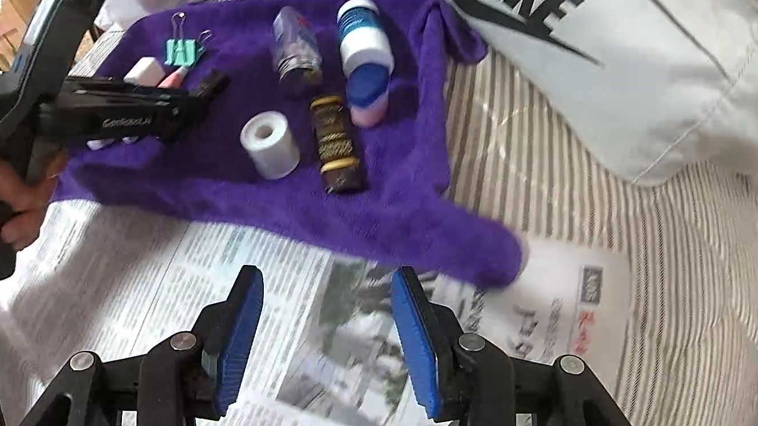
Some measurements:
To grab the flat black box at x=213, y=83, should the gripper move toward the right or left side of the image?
left
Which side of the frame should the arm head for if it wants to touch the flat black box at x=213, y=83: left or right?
left
